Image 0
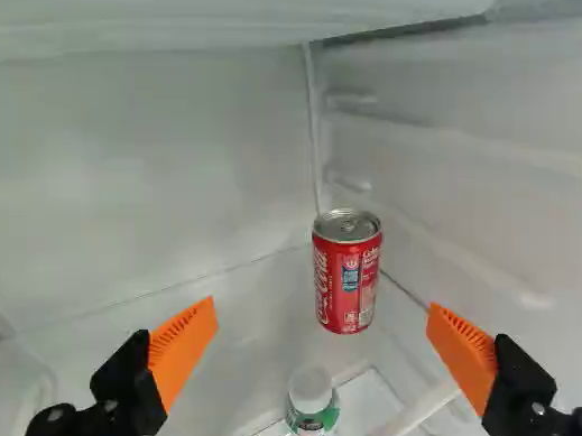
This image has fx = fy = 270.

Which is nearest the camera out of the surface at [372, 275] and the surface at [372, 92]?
surface at [372, 275]

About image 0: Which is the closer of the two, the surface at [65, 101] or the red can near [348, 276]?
red can near [348, 276]

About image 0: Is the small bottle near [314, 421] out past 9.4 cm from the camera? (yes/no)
yes

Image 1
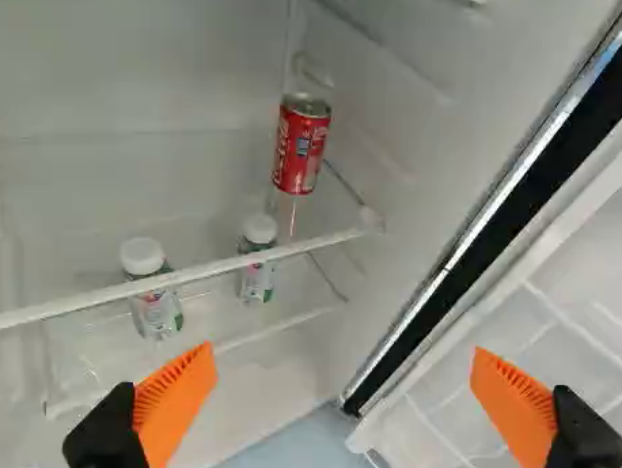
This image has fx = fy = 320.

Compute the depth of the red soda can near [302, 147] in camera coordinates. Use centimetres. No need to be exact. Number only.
38

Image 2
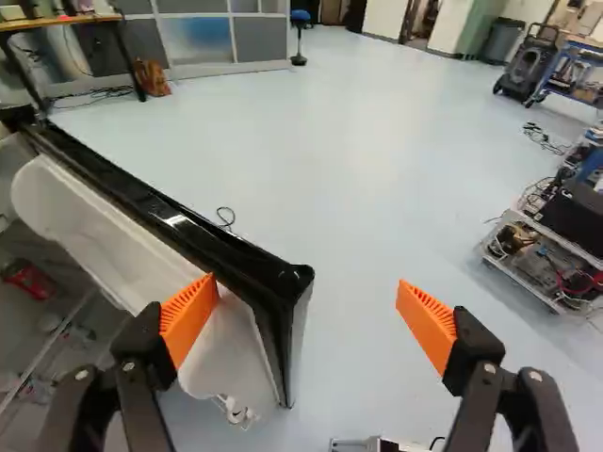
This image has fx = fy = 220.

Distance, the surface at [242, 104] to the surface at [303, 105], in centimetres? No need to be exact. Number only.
69

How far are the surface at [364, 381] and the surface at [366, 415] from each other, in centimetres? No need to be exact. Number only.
10

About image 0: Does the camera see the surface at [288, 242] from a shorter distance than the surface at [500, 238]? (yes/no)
no

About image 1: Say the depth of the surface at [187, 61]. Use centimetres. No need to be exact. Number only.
45

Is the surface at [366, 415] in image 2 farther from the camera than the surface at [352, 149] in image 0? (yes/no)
yes

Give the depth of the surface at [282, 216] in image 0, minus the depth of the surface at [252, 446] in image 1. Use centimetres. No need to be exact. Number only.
-16

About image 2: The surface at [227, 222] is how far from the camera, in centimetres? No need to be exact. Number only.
128

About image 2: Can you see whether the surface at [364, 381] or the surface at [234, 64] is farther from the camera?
surface at [234, 64]

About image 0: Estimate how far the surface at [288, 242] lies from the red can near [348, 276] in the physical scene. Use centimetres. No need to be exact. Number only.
19

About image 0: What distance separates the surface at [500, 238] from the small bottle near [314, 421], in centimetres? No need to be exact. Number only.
21

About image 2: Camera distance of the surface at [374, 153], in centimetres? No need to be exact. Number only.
194

